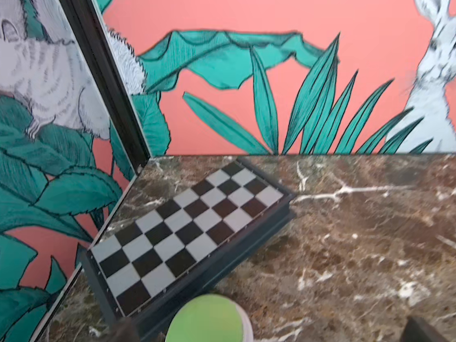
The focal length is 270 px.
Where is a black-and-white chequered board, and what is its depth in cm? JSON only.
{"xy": [159, 247], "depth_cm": 32.3}
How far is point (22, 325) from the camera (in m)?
0.32
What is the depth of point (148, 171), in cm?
49.1
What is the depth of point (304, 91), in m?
0.47
